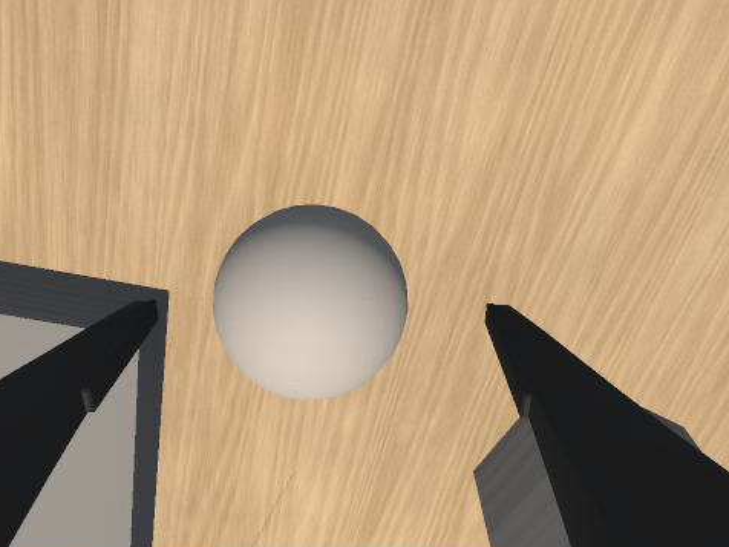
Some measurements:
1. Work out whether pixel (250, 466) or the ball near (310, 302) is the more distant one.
Pixel (250, 466).
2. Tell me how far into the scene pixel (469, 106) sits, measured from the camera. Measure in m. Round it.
0.11 metres.
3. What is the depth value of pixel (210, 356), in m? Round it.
0.15 metres.
